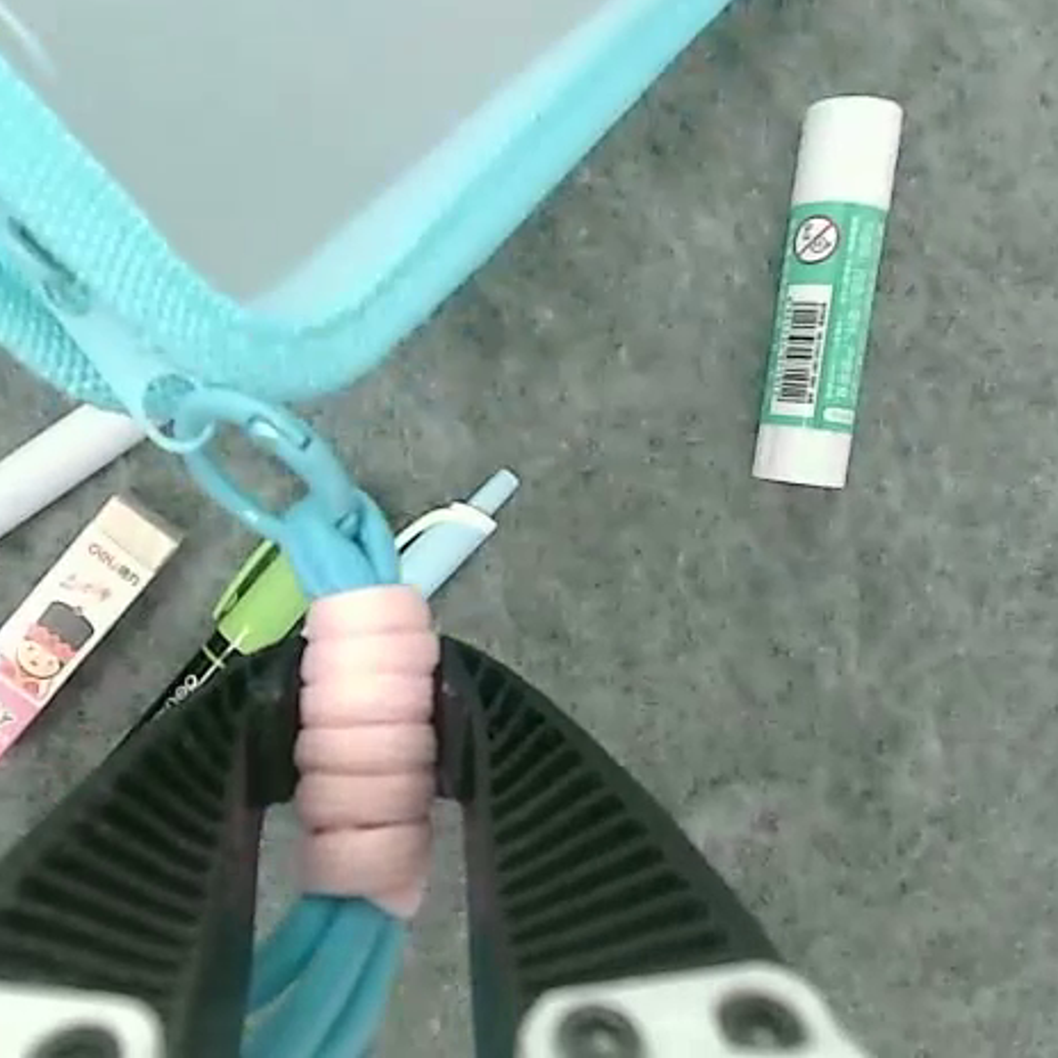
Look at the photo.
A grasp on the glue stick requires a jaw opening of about 0.02m.
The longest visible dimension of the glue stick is 0.08m.
